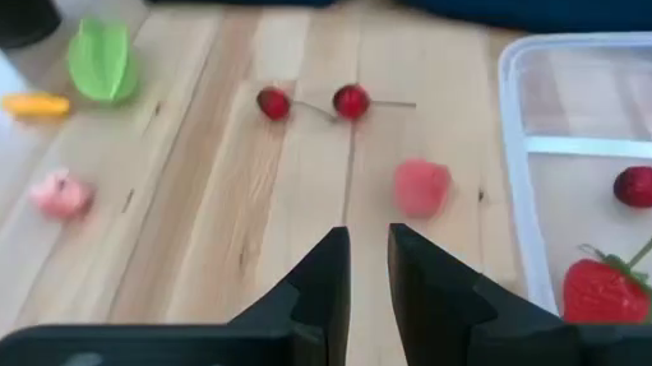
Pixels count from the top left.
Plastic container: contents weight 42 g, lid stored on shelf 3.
Next: pixel (447, 128) or pixel (587, 246), which is closer to the camera?
pixel (587, 246)
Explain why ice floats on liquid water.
Ice floats because water expands as it freezes, making ice less dense than liquid water.
Order pixel (223, 55) and the pink berry at pixel (422, 186) by distance to the camera: which is closest?
the pink berry at pixel (422, 186)
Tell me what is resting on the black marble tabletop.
The tabletop is actually light-coloured wood, with small red, pink, green and yellow objects on it.
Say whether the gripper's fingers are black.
Yes, they are black.
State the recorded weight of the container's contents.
42 g
I'd like the distance from the camera to pixel (610, 7).
roughly 29.4 centimetres
How far apart are pixel (447, 128) and the pink berry at pixel (422, 186) in real space, point to point?
roughly 6.3 centimetres
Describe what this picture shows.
A black gripper is over a light wooden table with small red, pink, green and yellow objects, next to a clear plastic container holding red fruit-like items.
